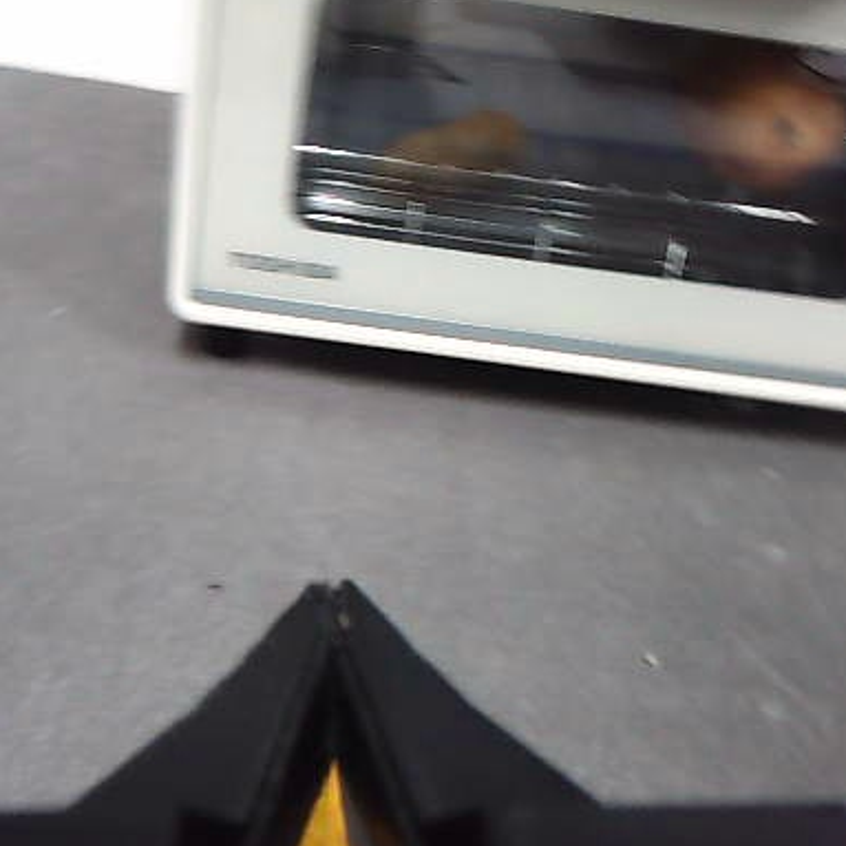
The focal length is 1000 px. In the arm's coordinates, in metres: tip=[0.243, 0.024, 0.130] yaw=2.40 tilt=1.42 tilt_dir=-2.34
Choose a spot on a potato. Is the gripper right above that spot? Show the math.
Potato: at (778, 122)
Where the gripper would land: below the picture
Offset right in the picture ≈ 0.151 m
Offset up in the picture ≈ 0.255 m
Picture right, in the arm's axes = (cos(yaw), sin(yaw)) = (cos(2.40), sin(2.40)) = (-0.737, 0.675)
Picture up, in the arm's axes = (-sin(yaw), cos(yaw)) = (-0.675, -0.737)
Move = offset right × picture right + offset up × picture up = 0.151 × (-0.737, 0.675) + 0.255 × (-0.675, -0.737) = (-0.283, -0.086) m
New position = tip + move = (0.243, 0.024) + (-0.283, -0.086) = (-0.040, -0.062) m
Distance to move = √((-0.283)² + (-0.086)²) = 0.296 m
Lined up (within 0.02 m)? 0.296 ≥ 0.02, so no
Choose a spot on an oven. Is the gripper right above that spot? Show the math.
Oven: at (250, 146)
Where the gripper would land: below the picture
Offset right in the picture ≈ -0.027 m
Offset up in the picture ≈ 0.267 m
Picture right, in the arm's axes = (cos(yaw), sin(yaw)) = (cos(2.40), sin(2.40)) = (-0.737, 0.675)
Picture up, in the arm's axes = (-sin(yaw), cos(yaw)) = (-0.675, -0.737)
Move = offset right × picture right + offset up × picture up = -0.027 × (-0.737, 0.675) + 0.267 × (-0.675, -0.737) = (-0.160, -0.215) m
New position = tip + move = (0.243, 0.024) + (-0.160, -0.215) = (0.083, -0.191) m
Distance to move = √((-0.160)² + (-0.215)²) = 0.268 m
Lined up (within 0.02 m)? 0.268 ≥ 0.02, so no
